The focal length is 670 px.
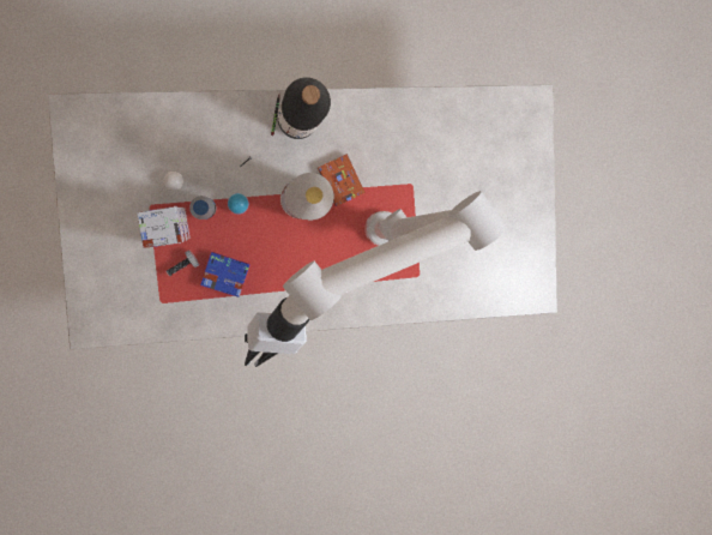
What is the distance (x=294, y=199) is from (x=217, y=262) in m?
0.299

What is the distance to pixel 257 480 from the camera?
2196 millimetres

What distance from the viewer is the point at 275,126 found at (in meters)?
1.464

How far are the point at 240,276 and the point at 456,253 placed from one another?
0.495m

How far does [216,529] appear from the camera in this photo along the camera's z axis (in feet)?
7.175

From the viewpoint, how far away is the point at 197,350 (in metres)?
2.132

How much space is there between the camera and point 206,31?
2.062 meters

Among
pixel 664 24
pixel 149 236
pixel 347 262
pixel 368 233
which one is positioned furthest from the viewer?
pixel 664 24

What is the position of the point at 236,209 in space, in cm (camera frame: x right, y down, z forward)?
(-25.3, -12.3, 143.0)

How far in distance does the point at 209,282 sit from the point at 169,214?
0.235 meters

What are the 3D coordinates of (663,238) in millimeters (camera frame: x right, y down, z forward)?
(1079, -103, 2363)

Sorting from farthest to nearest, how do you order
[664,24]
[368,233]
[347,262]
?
1. [664,24]
2. [368,233]
3. [347,262]

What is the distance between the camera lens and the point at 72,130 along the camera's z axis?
140.4 centimetres

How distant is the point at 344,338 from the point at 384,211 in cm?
80.6

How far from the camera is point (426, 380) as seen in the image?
226.3cm

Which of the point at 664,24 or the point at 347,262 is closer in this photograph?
the point at 347,262

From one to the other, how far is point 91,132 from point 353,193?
1.845ft

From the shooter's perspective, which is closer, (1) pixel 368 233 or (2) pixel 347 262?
(2) pixel 347 262

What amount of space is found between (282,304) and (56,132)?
2.327ft

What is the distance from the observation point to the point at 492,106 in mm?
1545

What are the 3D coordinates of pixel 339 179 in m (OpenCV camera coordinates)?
(-0.035, -0.193, 1.474)

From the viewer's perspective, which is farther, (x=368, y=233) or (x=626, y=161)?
(x=626, y=161)

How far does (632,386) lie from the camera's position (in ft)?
7.836
